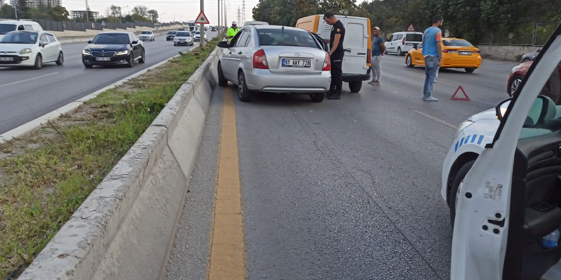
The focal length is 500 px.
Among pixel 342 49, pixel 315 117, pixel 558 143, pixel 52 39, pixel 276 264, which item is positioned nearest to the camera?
pixel 558 143

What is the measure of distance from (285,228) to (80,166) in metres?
1.94

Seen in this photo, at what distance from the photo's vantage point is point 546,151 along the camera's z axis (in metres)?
2.61

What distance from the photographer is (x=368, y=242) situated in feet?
12.1

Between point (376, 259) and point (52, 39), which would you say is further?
point (52, 39)

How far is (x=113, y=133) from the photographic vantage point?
555 centimetres

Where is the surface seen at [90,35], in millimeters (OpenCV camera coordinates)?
(-24508, -13551, 65067)

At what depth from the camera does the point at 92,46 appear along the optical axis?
19.8 metres

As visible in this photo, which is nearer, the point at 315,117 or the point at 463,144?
the point at 463,144

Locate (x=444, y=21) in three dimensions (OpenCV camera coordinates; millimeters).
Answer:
(15029, -10804, 45441)

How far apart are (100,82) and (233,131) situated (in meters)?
8.37

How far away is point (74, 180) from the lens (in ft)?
12.7

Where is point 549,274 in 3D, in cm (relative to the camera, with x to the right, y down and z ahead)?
(152, 76, 276)

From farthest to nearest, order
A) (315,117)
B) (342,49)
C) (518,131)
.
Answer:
(342,49) > (315,117) > (518,131)

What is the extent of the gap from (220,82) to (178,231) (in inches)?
396

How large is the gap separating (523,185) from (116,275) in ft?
6.48

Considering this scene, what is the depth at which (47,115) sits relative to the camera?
7.34 metres

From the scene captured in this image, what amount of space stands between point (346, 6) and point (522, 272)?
7860 cm

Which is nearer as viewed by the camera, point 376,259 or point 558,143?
point 558,143

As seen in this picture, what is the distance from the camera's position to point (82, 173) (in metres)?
4.19

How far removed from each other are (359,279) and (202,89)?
23.8 feet

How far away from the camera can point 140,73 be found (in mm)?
14598

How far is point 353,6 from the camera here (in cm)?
7838
